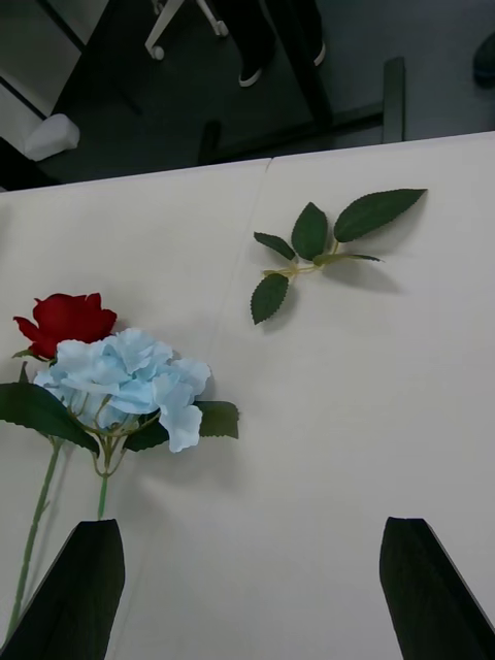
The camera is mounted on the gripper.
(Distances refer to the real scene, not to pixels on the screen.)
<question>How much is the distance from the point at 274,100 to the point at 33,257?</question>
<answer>129.2 centimeters</answer>
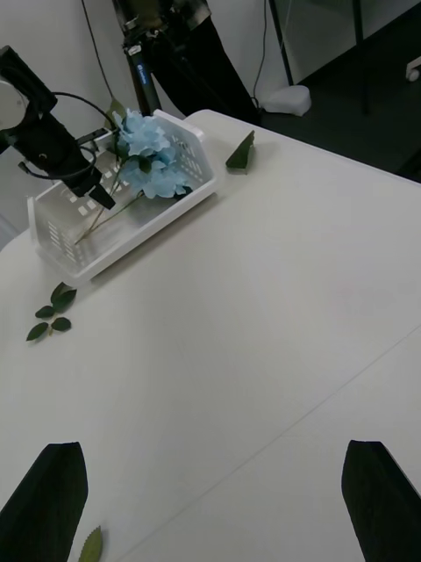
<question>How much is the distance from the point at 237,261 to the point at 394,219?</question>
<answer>22.7 centimeters</answer>
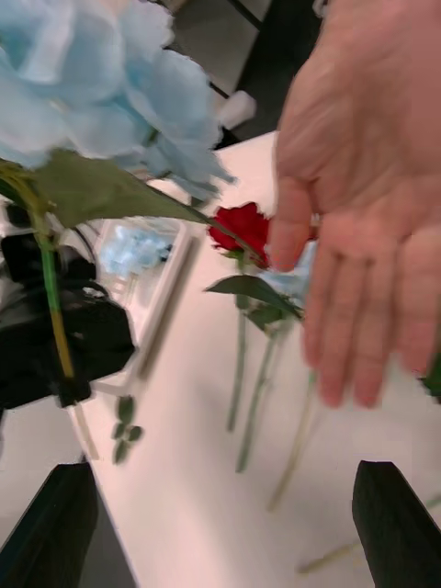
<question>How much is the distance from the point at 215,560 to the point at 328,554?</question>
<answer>15.9 centimeters</answer>
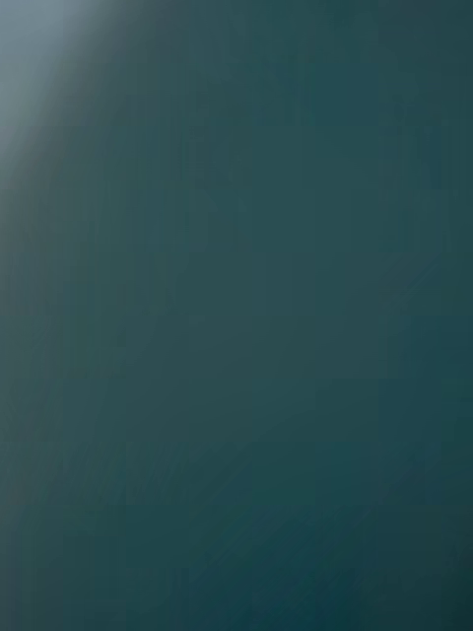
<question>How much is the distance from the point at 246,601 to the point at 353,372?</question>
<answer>8.9 centimeters</answer>
